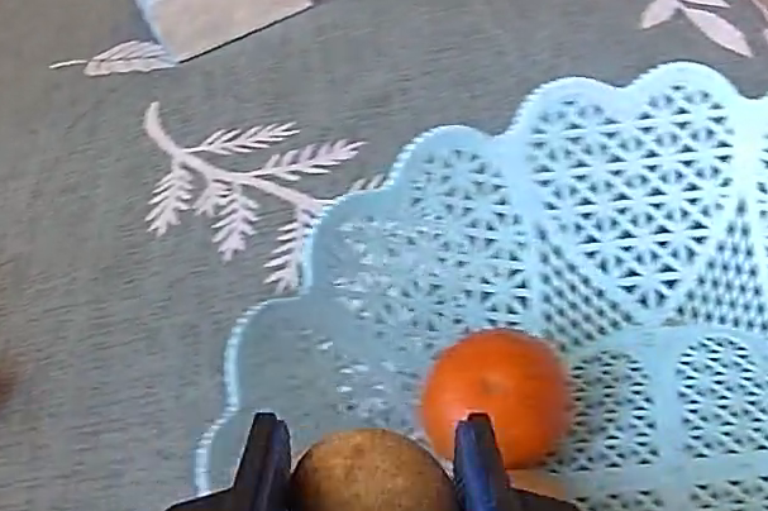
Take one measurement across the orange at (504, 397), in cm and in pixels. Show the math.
Real size ~ 3.8 cm
Opposite edges: (423, 386), (571, 407)
Size in pixels = sqrt((571 - 423)**2 + (407 - 386)**2) = 149 px
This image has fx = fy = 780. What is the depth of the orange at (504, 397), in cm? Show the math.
Distance from the camera = focal length * real size / size in pixels = 780 * 3.8 / 149 = 19.9 cm
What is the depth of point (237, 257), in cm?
30.2
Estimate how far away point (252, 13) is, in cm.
43.4
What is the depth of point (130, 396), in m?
0.261
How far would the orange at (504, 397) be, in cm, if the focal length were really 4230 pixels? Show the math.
Distance from the camera = focal length * real size / size in pixels = 4230 * 3.8 / 149 = 107.9 cm
